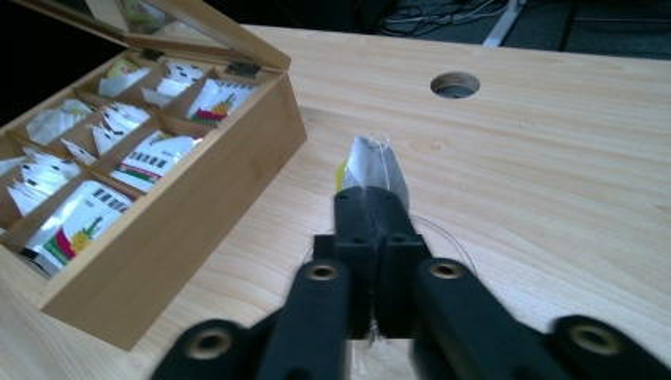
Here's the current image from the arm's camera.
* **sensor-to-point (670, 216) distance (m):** 0.227
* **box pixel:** (182, 214)
